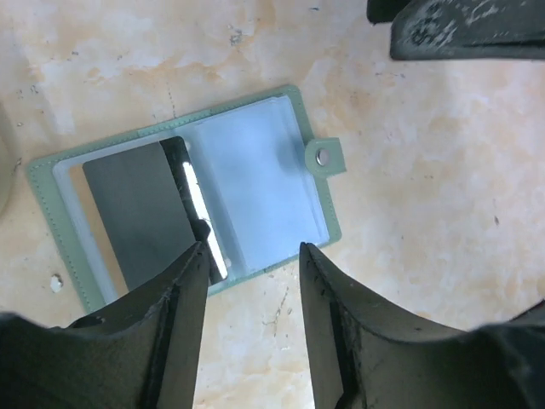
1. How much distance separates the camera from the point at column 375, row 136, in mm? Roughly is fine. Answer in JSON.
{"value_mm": 257}
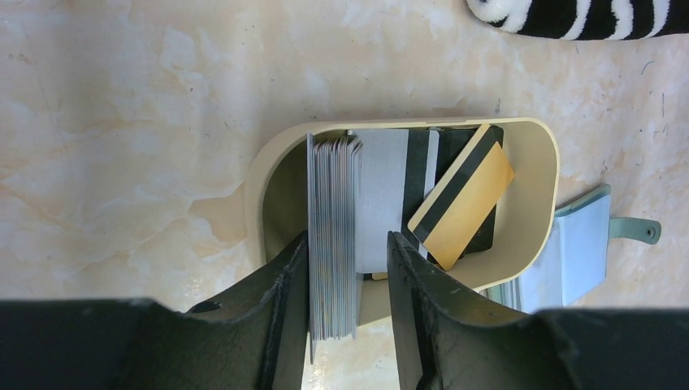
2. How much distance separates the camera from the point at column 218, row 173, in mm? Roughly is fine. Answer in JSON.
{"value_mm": 171}
